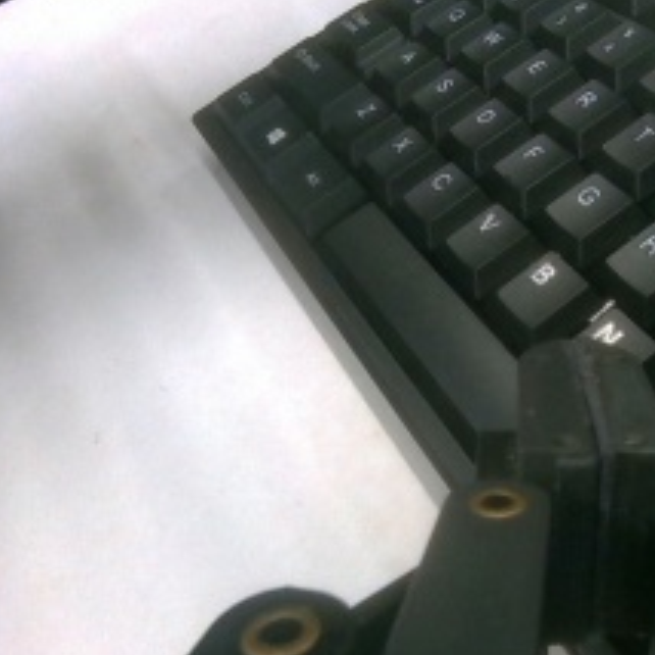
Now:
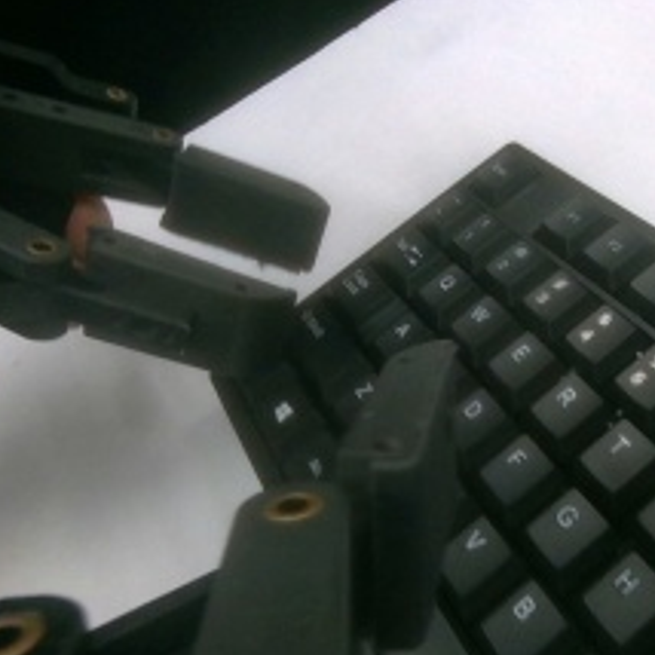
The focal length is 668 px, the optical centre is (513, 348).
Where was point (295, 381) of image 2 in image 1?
[288, 110]
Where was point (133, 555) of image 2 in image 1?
[110, 297]
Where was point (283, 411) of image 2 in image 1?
[276, 135]
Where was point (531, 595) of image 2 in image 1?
[554, 261]
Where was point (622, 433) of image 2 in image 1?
[651, 119]
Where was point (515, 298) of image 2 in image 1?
[531, 23]
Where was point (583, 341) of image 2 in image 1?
[606, 49]
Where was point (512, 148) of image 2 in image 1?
out of view
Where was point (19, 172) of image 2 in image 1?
out of view
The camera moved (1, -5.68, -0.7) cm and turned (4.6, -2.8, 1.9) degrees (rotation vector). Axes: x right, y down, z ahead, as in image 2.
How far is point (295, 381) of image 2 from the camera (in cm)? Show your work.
Same point in image 1: (288, 110)
Lens distortion: small
With the camera's turn undone = (288, 110) rotated by (-4.6, 2.8, -1.9) degrees = (322, 179)
Disparity in y = 179 - 381 = -202 px
Pixels from centre = 179 - 348 = -169 px
Depth = (focal length * move down - pixels from centre * move ahead) / disparity = (668 * (-5.68) - (-169) * (-0.7)) / (-202) = (-3794.24 - 118.3) / (-202) = -3912.54 / (-202) = 19.4 cm
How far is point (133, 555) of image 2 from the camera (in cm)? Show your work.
Same point in image 1: (110, 297)
Lens distortion: small
With the camera's turn undone = (110, 297) rotated by (-4.6, 2.8, -1.9) degrees = (154, 364)
Disparity in y = 364 - 555 = -191 px
Pixels from centre = 364 - 348 = 16 px
Depth = (focal length * move down - pixels from centre * move ahead) / disparity = (668 * (-5.68) - 16 * (-0.7)) / (-191) = (-3794.24 - (-11.2)) / (-191) = -3783.04 / (-191) = 19.8 cm
